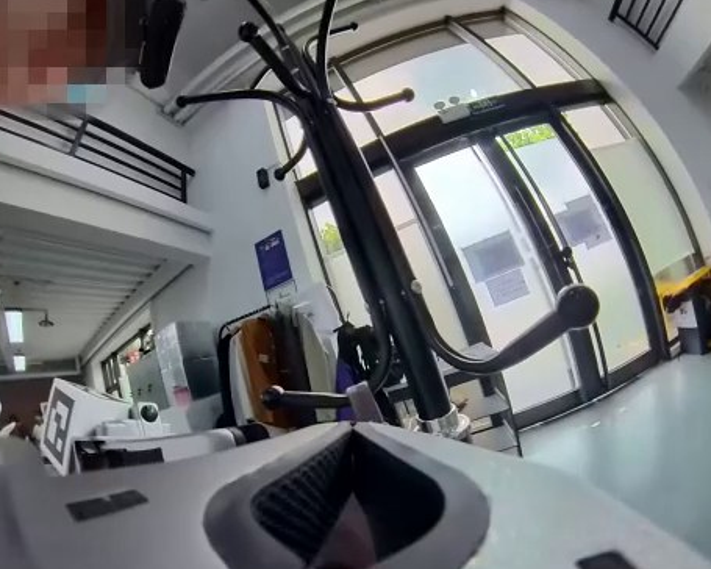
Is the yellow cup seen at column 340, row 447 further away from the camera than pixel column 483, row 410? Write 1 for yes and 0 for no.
No yellow cup in view, so I can't say.
